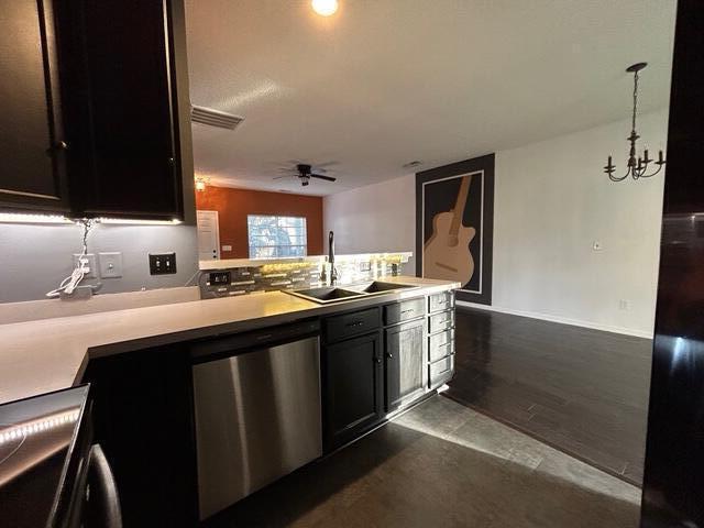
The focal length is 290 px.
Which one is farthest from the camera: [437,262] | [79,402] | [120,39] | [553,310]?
[437,262]

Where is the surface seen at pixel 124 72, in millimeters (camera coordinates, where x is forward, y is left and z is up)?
(1200, 954, 806)

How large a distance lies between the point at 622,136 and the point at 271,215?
7.00 m

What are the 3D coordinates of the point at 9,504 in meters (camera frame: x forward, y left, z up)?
(0.41, 0.49, -0.34)

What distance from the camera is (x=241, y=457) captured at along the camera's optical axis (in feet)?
4.30

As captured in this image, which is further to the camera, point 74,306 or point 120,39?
point 74,306

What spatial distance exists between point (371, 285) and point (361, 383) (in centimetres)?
92

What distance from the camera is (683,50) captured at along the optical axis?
888mm

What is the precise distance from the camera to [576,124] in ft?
11.9

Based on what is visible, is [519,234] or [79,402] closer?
[79,402]

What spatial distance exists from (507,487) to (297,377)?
4.03 feet

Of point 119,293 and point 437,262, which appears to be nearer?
point 119,293

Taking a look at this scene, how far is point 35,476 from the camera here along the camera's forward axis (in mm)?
467

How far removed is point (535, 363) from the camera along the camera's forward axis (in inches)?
114

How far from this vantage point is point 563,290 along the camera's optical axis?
4.13m

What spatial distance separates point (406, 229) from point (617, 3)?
4.82 meters

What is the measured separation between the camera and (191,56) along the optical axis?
2240 millimetres

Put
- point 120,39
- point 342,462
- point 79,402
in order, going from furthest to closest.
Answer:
point 342,462 → point 120,39 → point 79,402

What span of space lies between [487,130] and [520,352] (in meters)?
2.82

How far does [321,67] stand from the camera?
95.3 inches

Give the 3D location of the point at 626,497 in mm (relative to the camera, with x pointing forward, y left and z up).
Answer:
(1390, -1334, -1136)

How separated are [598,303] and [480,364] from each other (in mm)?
2282

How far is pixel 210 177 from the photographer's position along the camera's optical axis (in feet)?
20.3
